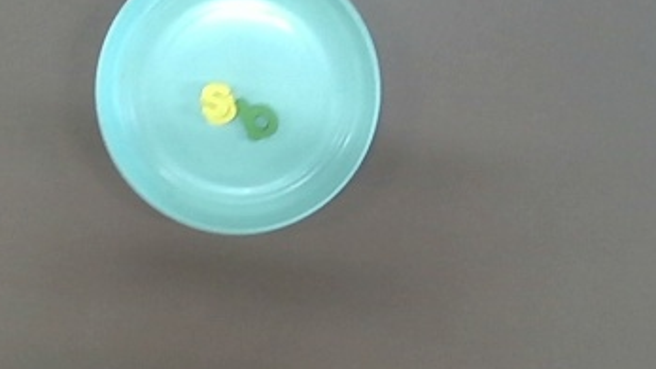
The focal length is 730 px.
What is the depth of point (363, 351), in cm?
58.4
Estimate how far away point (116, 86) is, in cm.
51.8
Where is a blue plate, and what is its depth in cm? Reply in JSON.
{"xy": [237, 33], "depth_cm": 52.1}
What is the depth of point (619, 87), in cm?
52.9
